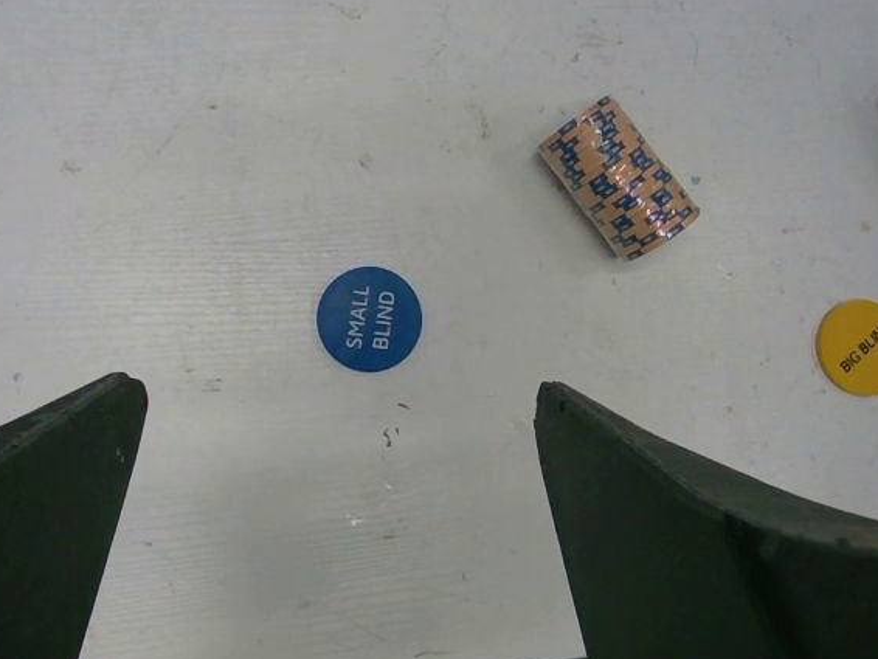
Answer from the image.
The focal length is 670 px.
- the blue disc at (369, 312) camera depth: 31.4cm
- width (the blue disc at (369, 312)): 4.9cm
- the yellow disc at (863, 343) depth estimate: 33.3cm
